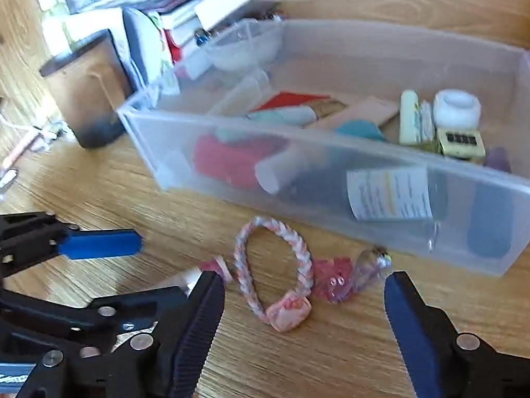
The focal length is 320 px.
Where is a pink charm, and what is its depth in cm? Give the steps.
Location: (292, 308)
Opposite edges: (270, 325), (307, 298)
Apparent span = √((307 - 270)² + (325 - 298)²) = 46 px
Physical span ≈ 2.3 cm
Depth = focal length · physical span / apparent span = 320 · 2.3 / 46 = 16.0 cm
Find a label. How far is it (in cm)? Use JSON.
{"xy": [379, 192], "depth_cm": 14.8}
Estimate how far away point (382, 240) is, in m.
0.18
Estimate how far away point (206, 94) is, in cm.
25.6
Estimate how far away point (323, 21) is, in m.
0.25
